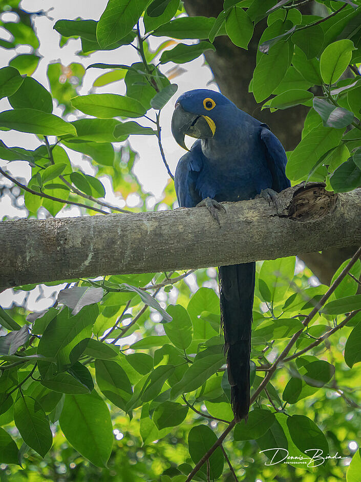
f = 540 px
Is the blue macaw at 217,181 more than 0.5 ft wide, edge to edge? (yes/no) -> Yes.
the green leaf at 88,427, width
Use feet. -> 0.3 ft.
Actual length of the green leaf at 88,427, please. Use feet. -> 0.5 ft.
